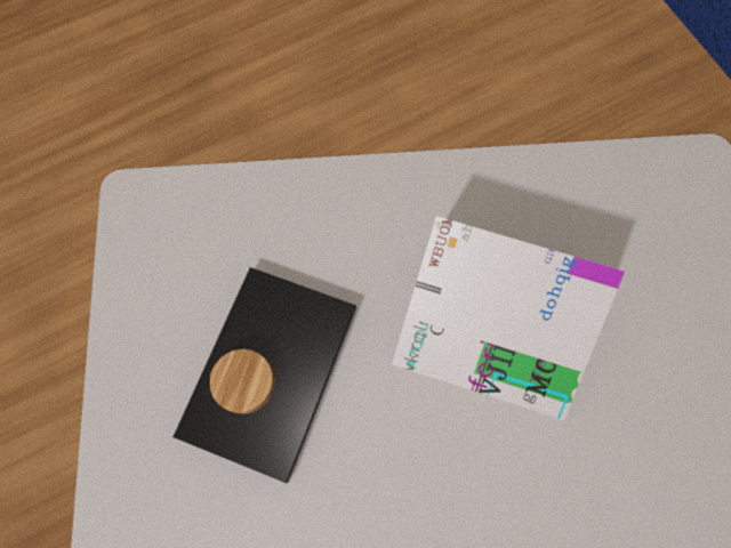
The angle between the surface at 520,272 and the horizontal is 34°.
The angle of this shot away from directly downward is 18°.
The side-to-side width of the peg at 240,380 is 29 mm.
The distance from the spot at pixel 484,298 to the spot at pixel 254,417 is 122 mm.
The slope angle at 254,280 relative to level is 0°.
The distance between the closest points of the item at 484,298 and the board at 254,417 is 25 mm.
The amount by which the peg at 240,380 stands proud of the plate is 9 mm.
